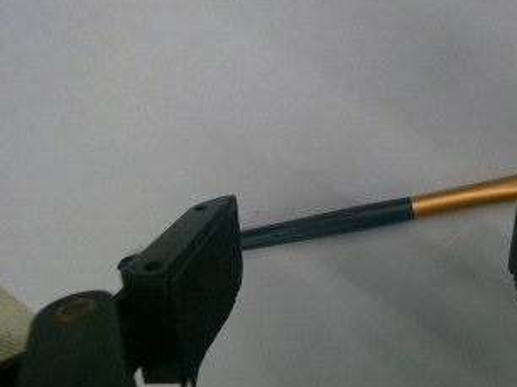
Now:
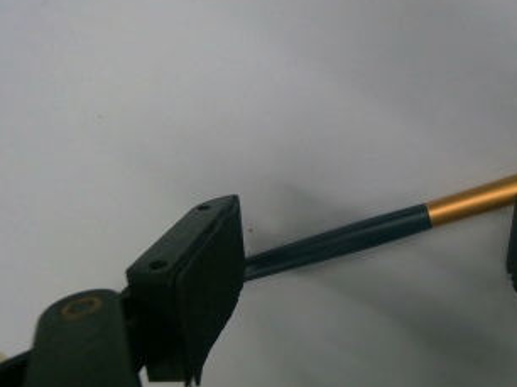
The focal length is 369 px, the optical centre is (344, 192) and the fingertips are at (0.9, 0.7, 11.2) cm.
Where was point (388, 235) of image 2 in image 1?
[376, 221]
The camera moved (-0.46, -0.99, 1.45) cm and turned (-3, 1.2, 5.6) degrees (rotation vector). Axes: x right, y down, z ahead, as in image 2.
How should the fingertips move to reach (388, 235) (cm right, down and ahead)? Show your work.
In image 1: (376, 221)
Lens distortion: small
With the camera's turn undone = (376, 221) rotated by (3, -1.2, -5.6) degrees = (370, 199)
Shift in y = 199 − 235 = -36 px
Pixels from centre = 199 − 192 = 7 px
Depth = (focal length × move down − pixels from centre × move ahead) ÷ shift = (369 × (-0.99) − 7 × 1.45) ÷ (-36) = (-365.31 − 10.15) ÷ (-36) = -375.46 ÷ (-36) = 10.4 cm
Right of the camera = (x − centre x) × depth ÷ focal length = (388 − 344) × 10.4 ÷ 369 = 1.2 cm
Down from the camera = (y − centre y) × depth ÷ focal length = (235 − 192) × 10.4 ÷ 369 = 1.2 cm
From the fingertips = (right, down, depth) − fingertips = (1.2, 1.2, 10.4) − (0.9, 0.7, 11.2) = (0.3, 0.5, -0.8) cm
Would the fingertips close on that exact spot? yes
